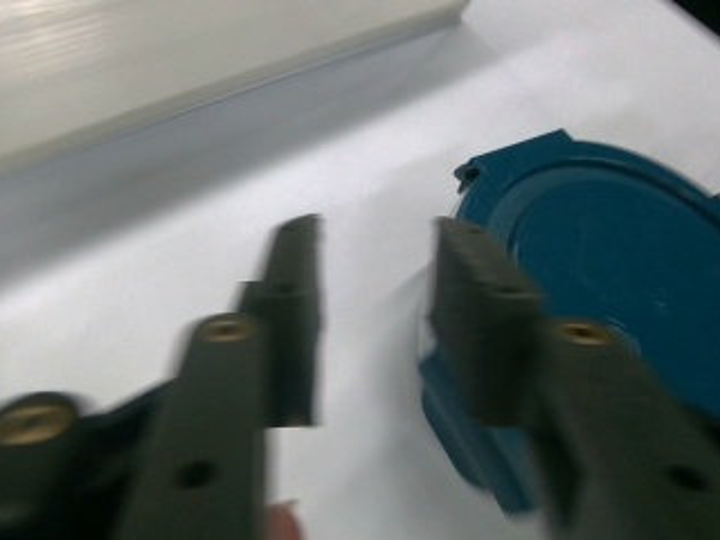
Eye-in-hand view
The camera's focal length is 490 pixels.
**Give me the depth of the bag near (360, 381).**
I can't see the bag here.

**Point to a teal lid, then give the depth in cm.**
(644, 259), 17.3 cm

**How much distance separates the camera from the surface at (91, 28)?**
The camera depth at the surface at (91, 28) is 22.5 cm.

